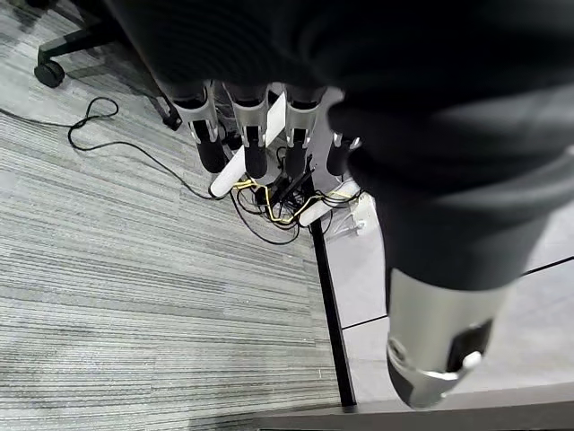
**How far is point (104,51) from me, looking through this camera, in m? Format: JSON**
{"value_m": 0.819}

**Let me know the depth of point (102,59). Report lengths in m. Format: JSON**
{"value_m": 0.803}

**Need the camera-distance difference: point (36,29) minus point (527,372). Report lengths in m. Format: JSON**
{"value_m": 0.183}

